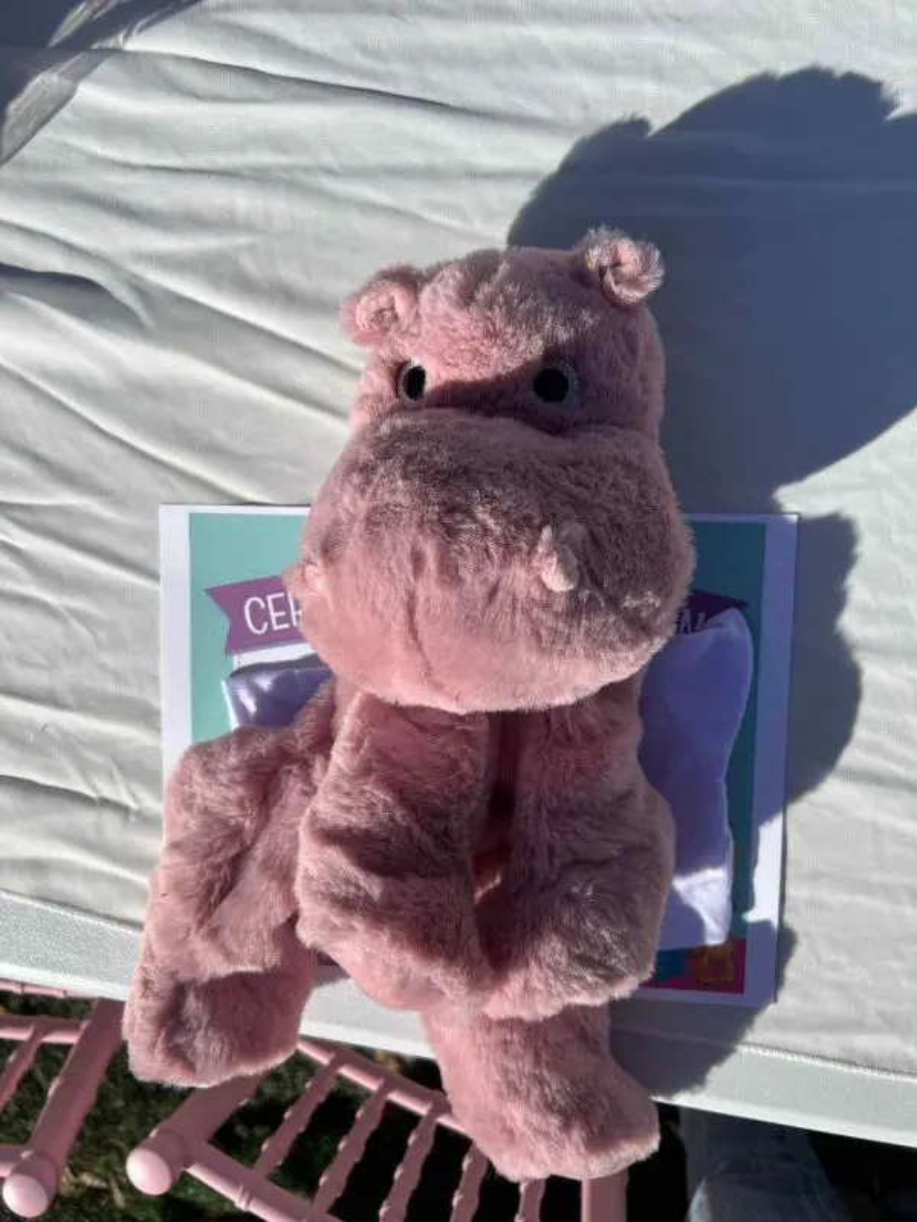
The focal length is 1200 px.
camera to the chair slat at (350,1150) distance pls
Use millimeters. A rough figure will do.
639mm
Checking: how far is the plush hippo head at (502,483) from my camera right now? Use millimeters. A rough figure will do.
401mm
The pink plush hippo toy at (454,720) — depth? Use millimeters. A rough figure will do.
468mm
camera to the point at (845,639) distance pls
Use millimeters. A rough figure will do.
603mm
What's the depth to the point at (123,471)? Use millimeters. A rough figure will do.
649mm
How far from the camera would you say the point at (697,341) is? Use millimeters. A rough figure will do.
603mm
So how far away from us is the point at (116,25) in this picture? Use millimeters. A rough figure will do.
643mm
